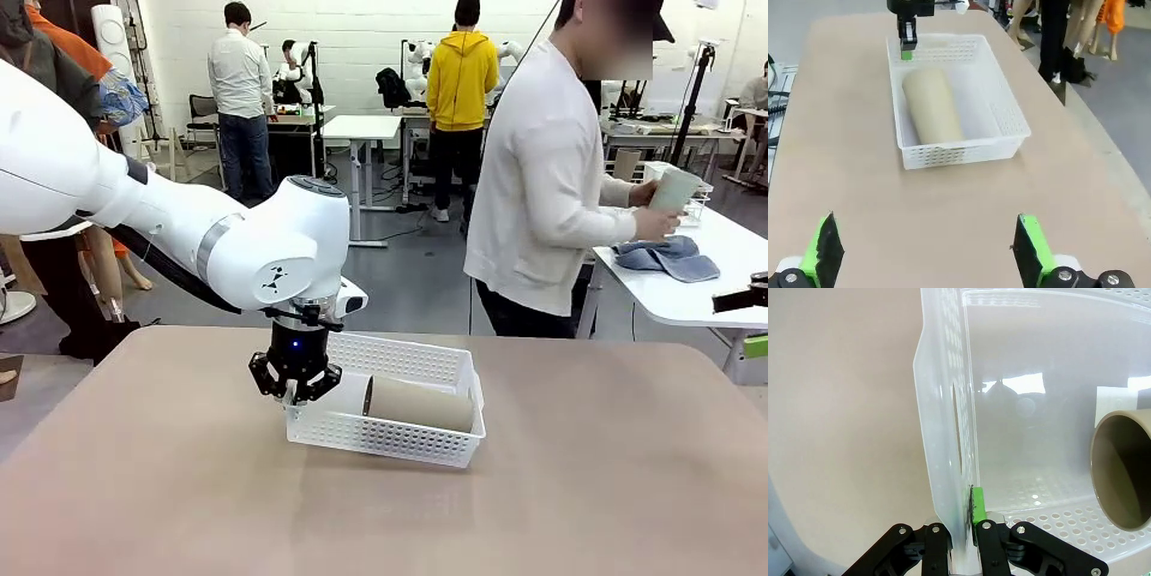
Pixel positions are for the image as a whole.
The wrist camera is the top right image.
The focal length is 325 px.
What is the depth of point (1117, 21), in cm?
241.0
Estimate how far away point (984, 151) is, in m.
0.518
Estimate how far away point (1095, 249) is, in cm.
42.5
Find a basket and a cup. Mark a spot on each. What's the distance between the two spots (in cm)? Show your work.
Basket: at (963, 154), depth ≈ 51.1 cm
Cup: at (930, 110), depth ≈ 51.4 cm
Difference across the image ≈ 8.7 cm
Depth difference = 51.4 - 51.1 = 0.3 cm
Straight-line distance = sqrt(difference across the image^2 + depth difference^2) = sqrt(8.7^2 + 0.3^2) = 8.7 cm
